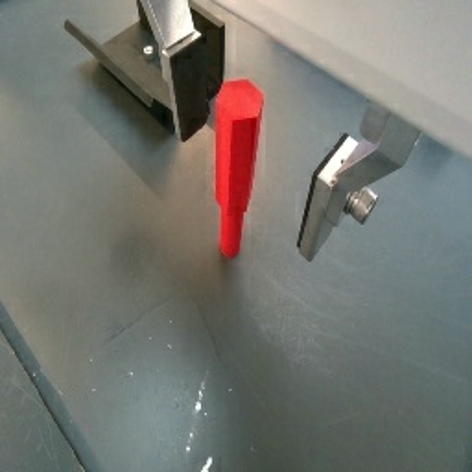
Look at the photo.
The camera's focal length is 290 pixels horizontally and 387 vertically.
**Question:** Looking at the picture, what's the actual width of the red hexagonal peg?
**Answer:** 2.0 centimetres

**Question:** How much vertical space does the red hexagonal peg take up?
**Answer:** 10.0 centimetres

